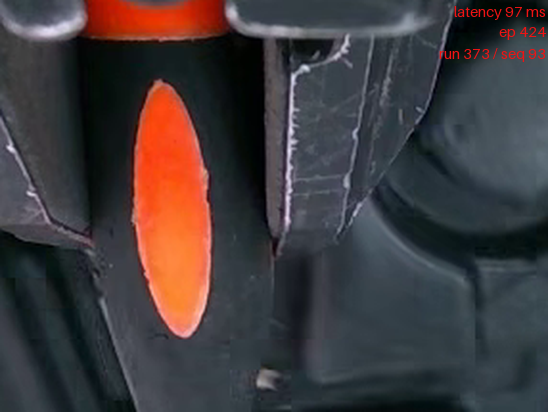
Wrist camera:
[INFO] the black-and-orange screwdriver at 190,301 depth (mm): 87
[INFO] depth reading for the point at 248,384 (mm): 97
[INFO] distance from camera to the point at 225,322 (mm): 90
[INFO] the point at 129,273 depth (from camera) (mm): 87
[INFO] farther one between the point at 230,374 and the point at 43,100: point at 230,374
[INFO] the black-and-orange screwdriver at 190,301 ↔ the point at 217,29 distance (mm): 31
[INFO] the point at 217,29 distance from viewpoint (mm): 79
